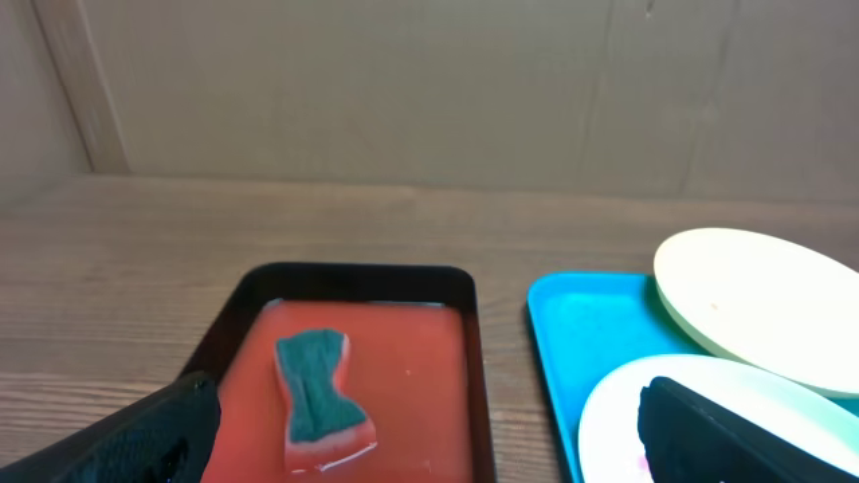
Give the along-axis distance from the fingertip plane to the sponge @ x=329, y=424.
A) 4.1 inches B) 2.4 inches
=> A
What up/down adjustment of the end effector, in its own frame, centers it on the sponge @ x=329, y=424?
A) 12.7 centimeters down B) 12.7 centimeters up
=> A
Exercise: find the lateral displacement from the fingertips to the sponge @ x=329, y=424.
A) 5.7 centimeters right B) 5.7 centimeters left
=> B
